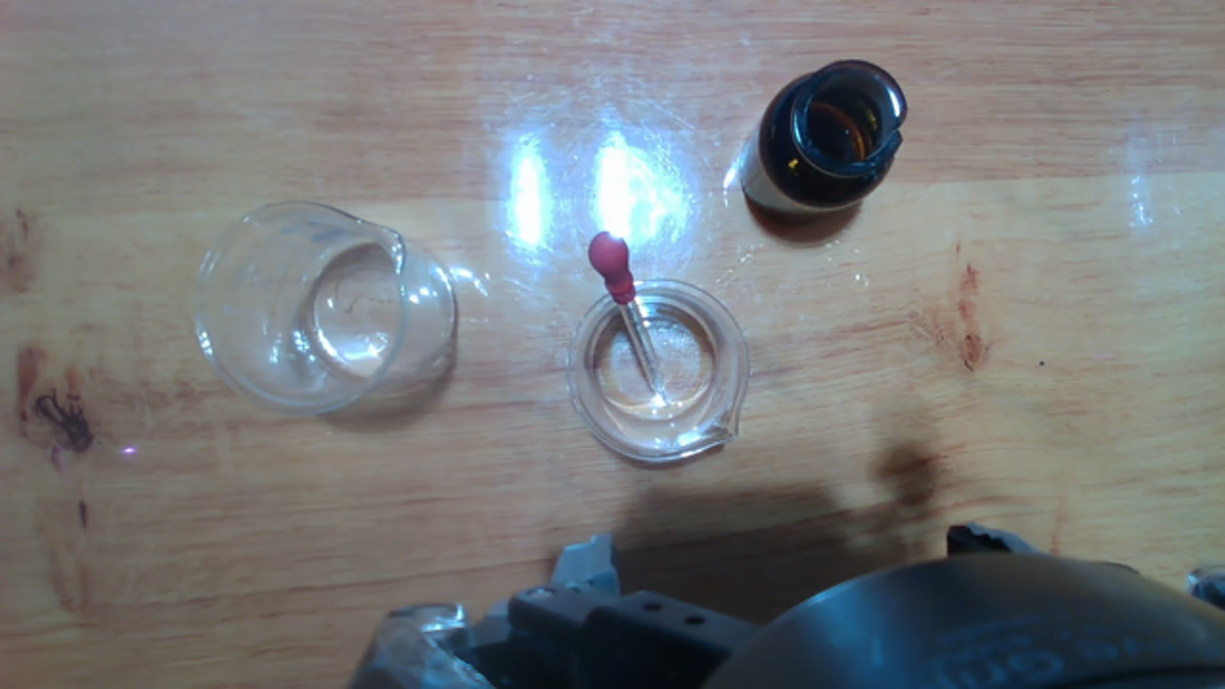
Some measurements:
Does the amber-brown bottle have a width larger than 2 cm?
Yes
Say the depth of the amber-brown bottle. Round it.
33 cm
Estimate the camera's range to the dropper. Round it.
30 cm
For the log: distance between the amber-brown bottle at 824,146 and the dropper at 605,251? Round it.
10 cm
